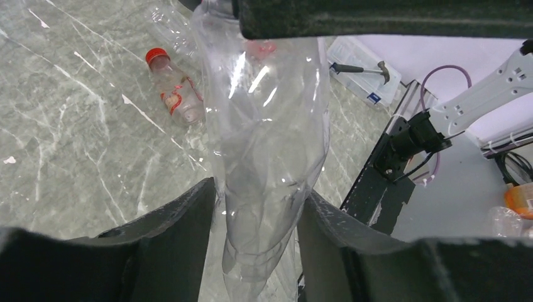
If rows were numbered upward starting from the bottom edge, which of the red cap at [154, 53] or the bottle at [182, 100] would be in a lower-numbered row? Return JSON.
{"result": "the bottle"}

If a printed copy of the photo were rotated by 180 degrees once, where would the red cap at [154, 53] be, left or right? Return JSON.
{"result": "right"}

